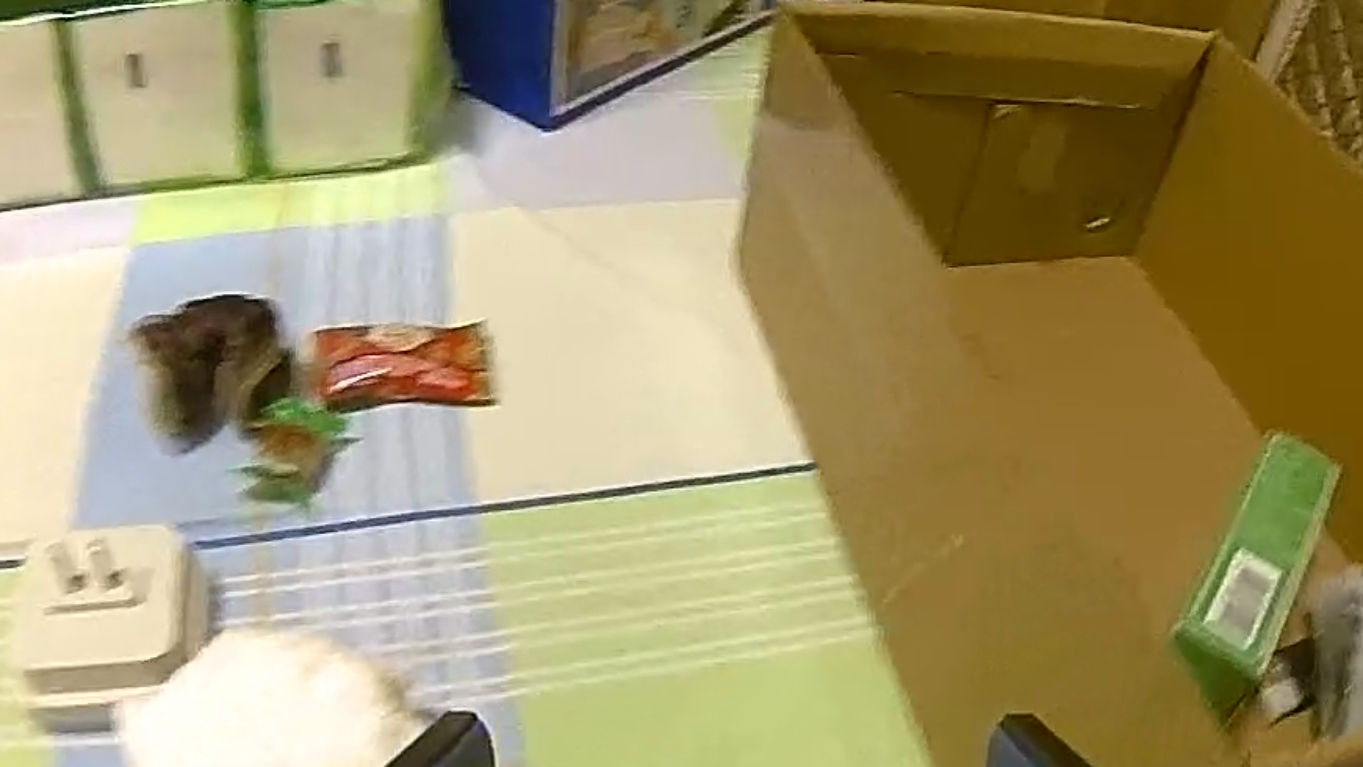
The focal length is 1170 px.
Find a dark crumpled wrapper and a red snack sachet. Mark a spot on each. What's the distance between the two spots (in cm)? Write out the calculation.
Dark crumpled wrapper: pixel (207, 368), depth ≈ 39.2 cm
Red snack sachet: pixel (402, 368), depth ≈ 42.1 cm
Gap across the image ≈ 6.8 cm
Depth gap = 42.1 - 39.2 = 2.9 cm
Straight-line distance = √(gap across the image² + depth gap²) = √(6.8² + 2.9²) = 7.4 cm
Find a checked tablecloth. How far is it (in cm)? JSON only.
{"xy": [622, 650], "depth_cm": 36.6}
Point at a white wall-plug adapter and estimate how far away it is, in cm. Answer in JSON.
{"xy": [113, 611], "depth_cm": 31.2}
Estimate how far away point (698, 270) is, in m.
0.509
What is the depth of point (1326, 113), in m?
0.834
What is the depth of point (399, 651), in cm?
35.3
